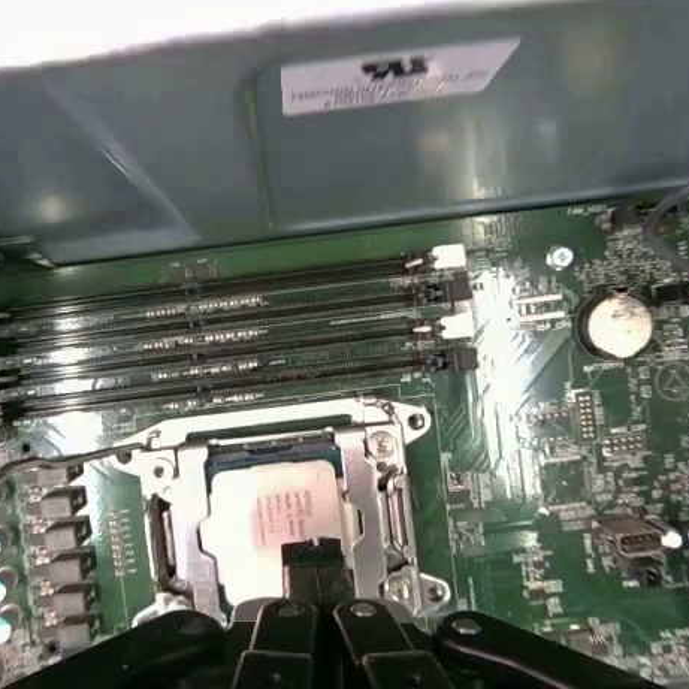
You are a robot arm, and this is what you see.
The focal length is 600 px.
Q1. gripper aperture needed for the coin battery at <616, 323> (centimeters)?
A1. 2.4cm.

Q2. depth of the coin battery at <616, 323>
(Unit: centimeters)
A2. 18.4cm.

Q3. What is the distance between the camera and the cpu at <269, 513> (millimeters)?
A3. 183mm.

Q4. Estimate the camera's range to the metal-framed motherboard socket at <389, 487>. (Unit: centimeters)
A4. 18.4cm.

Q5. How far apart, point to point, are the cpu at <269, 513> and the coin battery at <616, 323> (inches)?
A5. 4.8in.

